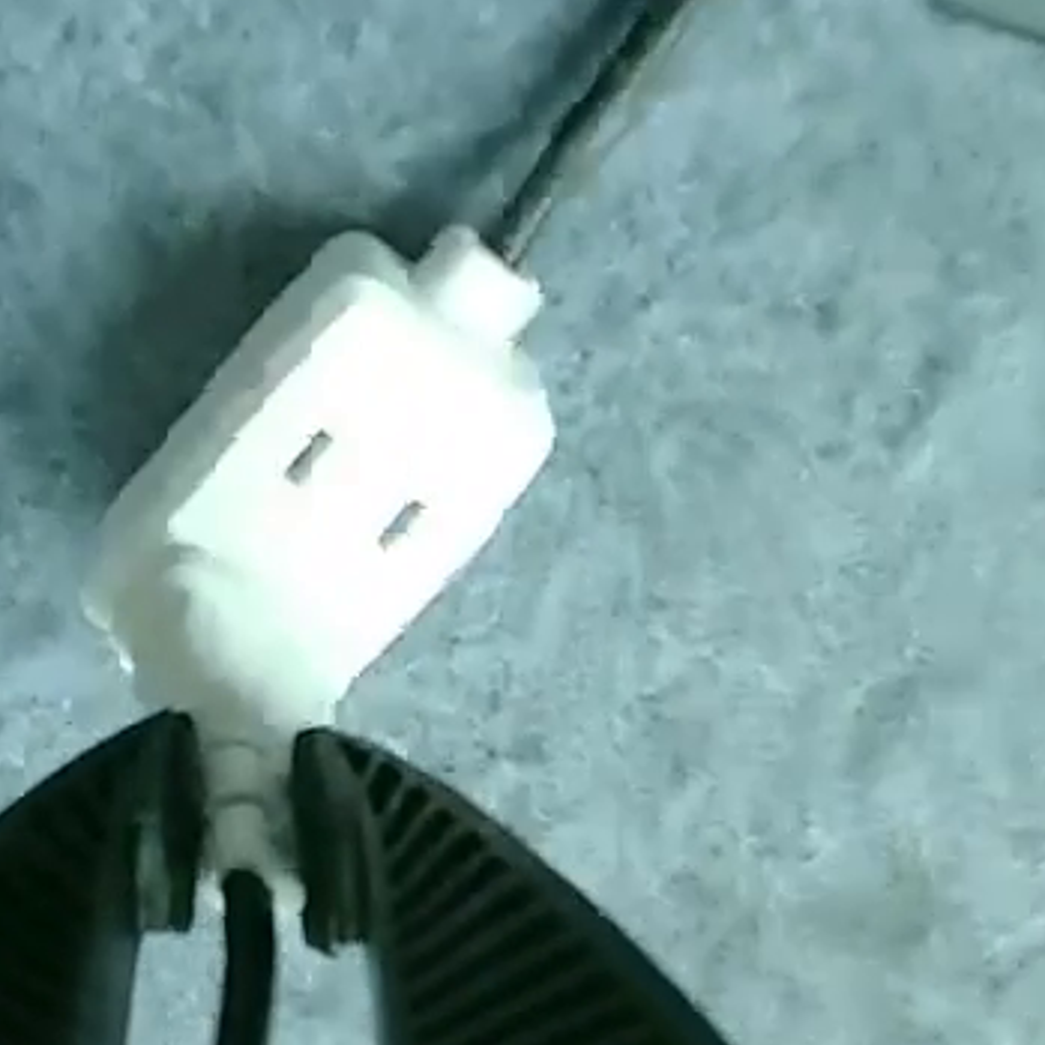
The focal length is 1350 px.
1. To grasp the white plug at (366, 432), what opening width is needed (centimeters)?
Best guess: 2.9 cm.
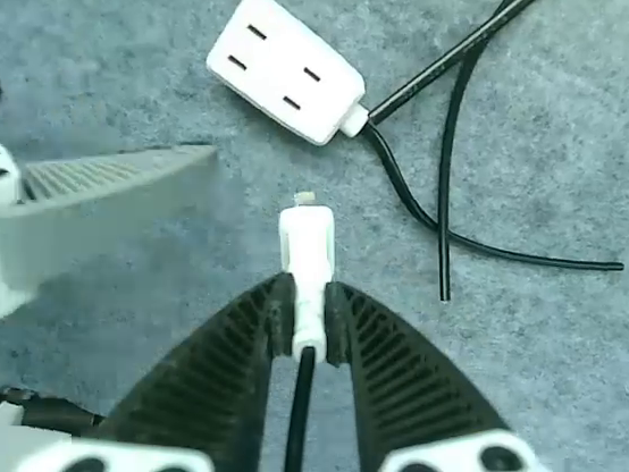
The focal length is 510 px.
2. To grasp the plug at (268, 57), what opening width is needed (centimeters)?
Best guess: 3.1 cm.
